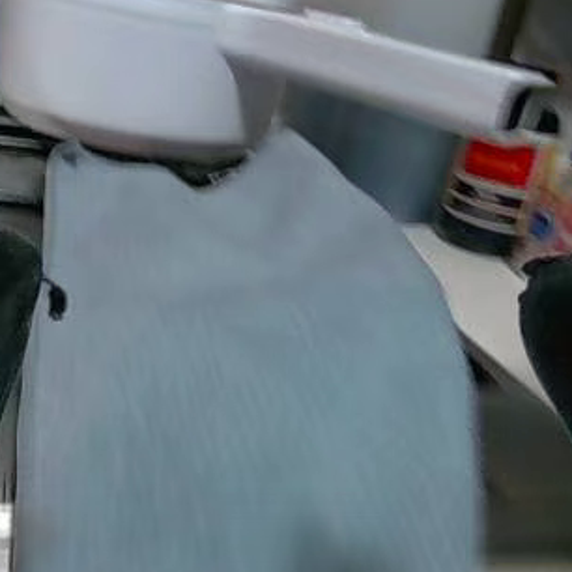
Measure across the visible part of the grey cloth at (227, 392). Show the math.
Actual span: about 12.6 cm
Edges: (25, 392), (471, 392)
Span in the image = 471 - 25 = 446 px
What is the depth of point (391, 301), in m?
0.249
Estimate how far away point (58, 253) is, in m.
0.277
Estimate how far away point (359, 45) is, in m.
0.367
